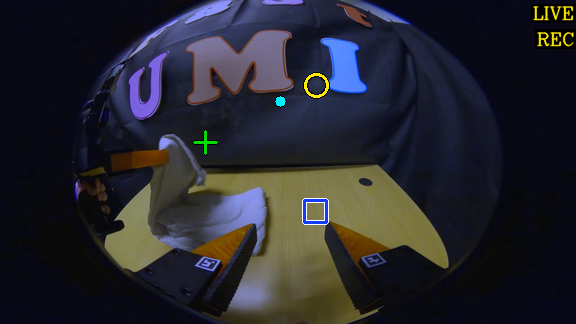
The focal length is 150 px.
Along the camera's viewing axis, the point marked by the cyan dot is 464mm out.
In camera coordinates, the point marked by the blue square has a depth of 408mm.
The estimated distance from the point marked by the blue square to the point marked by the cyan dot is 433mm.
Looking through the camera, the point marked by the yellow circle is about 437mm away.
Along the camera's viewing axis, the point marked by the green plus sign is 525mm out.
